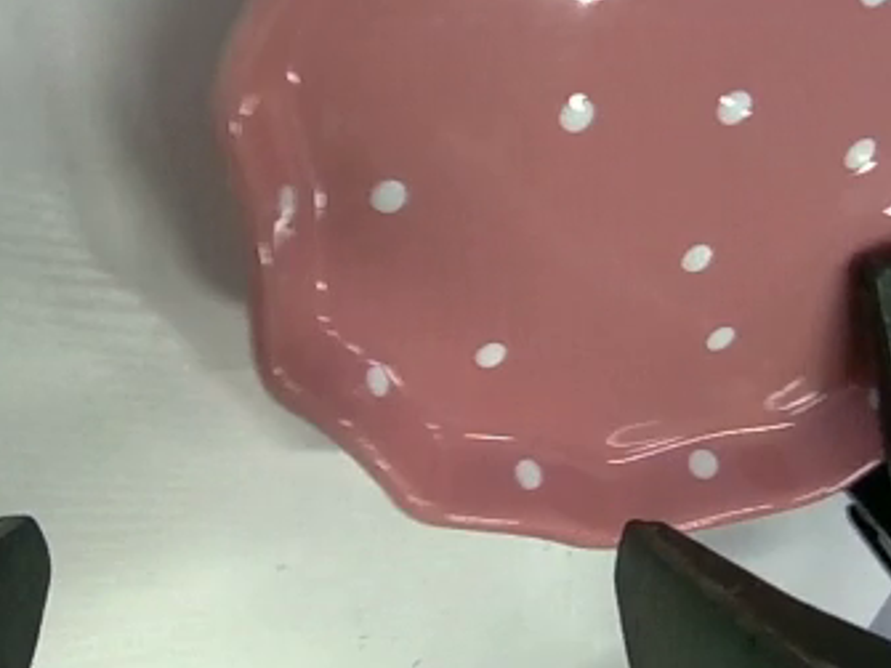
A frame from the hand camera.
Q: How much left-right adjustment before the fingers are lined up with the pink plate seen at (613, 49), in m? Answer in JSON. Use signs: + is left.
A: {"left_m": -0.046}
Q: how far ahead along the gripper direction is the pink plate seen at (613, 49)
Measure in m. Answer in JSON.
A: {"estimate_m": 0.076}
